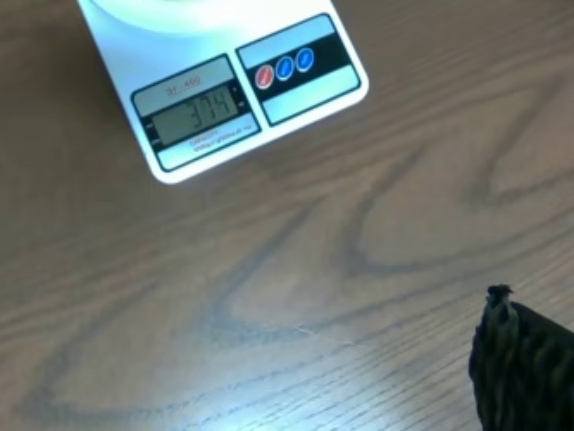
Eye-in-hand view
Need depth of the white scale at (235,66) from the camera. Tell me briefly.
Depth: 358 millimetres.
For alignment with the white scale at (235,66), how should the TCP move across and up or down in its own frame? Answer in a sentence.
The gripper should go 13 millimetres right and 46 millimetres down.
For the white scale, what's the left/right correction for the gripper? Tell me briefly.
Around 13 millimetres right.
